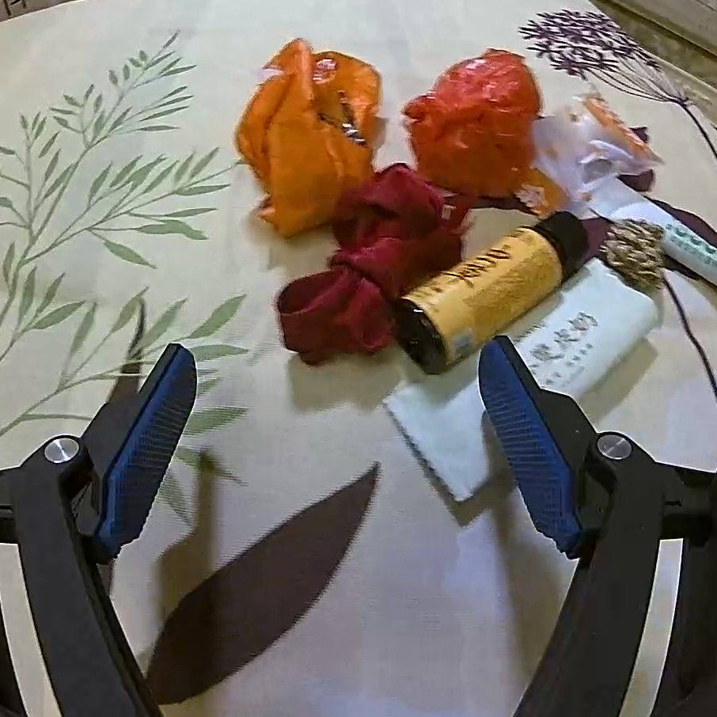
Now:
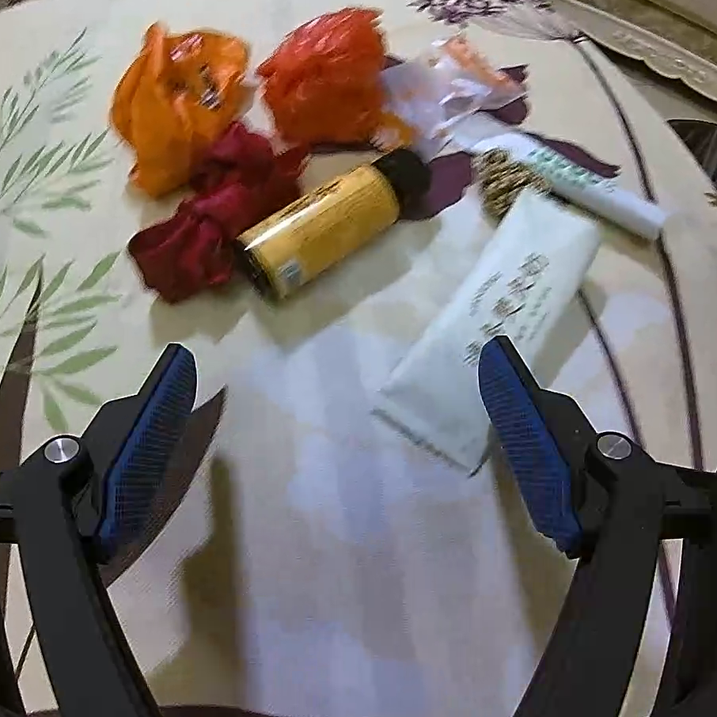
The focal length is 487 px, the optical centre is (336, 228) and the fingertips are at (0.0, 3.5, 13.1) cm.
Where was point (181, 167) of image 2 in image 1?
[324, 208]
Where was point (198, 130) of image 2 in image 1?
[348, 169]
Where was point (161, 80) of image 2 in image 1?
[312, 107]
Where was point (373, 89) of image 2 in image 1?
[526, 144]
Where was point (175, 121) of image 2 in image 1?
[325, 156]
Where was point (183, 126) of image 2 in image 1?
[333, 162]
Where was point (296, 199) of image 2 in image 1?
[464, 261]
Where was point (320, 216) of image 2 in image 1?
[495, 284]
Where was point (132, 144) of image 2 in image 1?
[261, 173]
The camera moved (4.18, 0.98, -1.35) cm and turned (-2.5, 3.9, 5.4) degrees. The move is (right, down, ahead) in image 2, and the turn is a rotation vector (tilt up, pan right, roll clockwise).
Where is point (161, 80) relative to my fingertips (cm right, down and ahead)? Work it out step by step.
In image 1: (312, 107)
Lens distortion: too large to triangulate
Depth ≈ 16.5 cm
Right of the camera ≈ -6.4 cm
Down from the camera ≈ -5.4 cm
From the fingertips = (right, down, depth) − fingertips = (-6.4, -5.4, 16.5) − (0.0, 3.5, 13.1) = (-6.4, -8.9, 3.4) cm
Would the fingertips close on that exact spot? no
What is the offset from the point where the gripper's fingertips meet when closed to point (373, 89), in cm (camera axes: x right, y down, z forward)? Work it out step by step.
In image 1: (526, 144)
Lens distortion: too large to triangulate
Depth ≈ 18.7 cm
Right of the camera ≈ 1.5 cm
Down from the camera ≈ -5.5 cm
From the fingertips = (right, down, depth) − fingertips = (1.5, -5.5, 18.7) − (0.0, 3.5, 13.1) = (1.5, -9.0, 5.6) cm
Would the fingertips close on that exact spot? no
